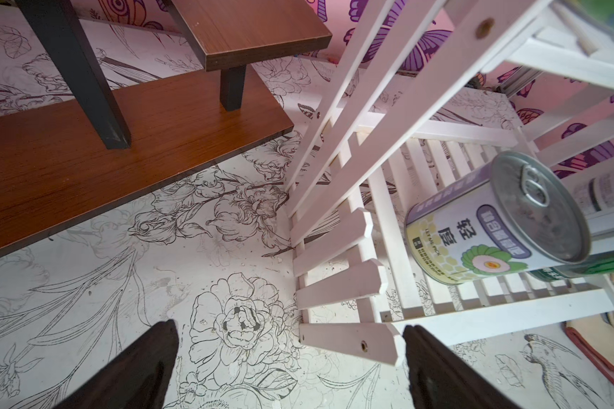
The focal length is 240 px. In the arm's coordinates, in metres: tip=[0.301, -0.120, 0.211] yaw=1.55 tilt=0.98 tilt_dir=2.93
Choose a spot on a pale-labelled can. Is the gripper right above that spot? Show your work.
Pale-labelled can: at (477, 232)
Where the gripper would land: (243, 336)
Offset right in the image ≈ 0.129 m
Offset up in the image ≈ 0.056 m
Image right, in the arm's axes = (cos(yaw), sin(yaw)) = (cos(1.55), sin(1.55)) = (0.021, 1.000)
Image up, in the arm's axes = (-sin(yaw), cos(yaw)) = (-1.000, 0.021)
Move = offset right · image right + offset up · image up = 0.129 · (0.021, 1.000) + 0.056 · (-1.000, 0.021) = (-0.053, 0.130) m
Target = tip + move = (0.301, -0.120) + (-0.053, 0.130) = (0.248, 0.010) m
Length of the move = √((-0.053)² + 0.130²) = 0.140 m
Lined up (within 0.02 m)? 0.140 ≥ 0.02, so no
